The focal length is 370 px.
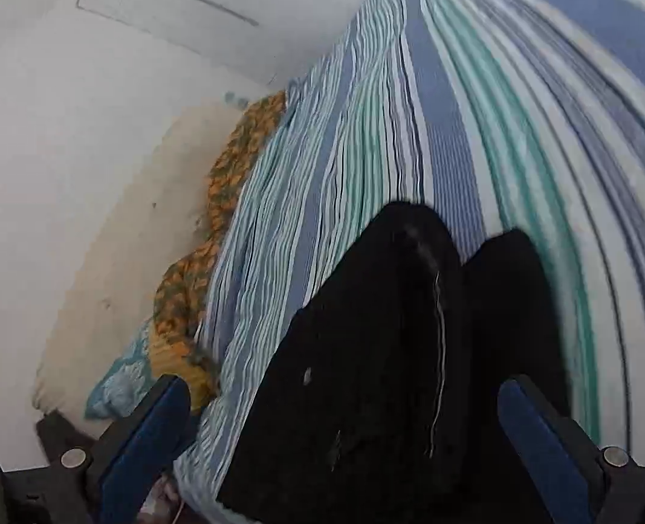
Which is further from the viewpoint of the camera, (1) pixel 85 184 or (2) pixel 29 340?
(1) pixel 85 184

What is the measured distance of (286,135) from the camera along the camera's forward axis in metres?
1.28

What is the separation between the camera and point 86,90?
160.6 centimetres

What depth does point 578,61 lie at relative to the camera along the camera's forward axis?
23.0 centimetres

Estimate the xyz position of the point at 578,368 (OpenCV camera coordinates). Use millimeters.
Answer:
(136, 57, 160)

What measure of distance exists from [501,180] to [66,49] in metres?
2.56

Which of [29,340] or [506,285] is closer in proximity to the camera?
[506,285]

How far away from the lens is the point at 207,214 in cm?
137.4

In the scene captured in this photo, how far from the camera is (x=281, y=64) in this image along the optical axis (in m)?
2.19

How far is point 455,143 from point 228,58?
2343 millimetres

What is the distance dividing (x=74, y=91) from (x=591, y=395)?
7.579ft

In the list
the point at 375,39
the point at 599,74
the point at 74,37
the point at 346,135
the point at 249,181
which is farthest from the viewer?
the point at 74,37

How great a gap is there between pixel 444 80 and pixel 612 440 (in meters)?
0.46

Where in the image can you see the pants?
(397, 399)

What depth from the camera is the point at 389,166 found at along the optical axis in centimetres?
49.1

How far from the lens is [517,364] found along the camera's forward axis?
0.19 metres

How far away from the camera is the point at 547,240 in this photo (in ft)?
0.71

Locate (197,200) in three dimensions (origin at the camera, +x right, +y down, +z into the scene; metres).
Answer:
(-0.485, -0.237, 1.384)
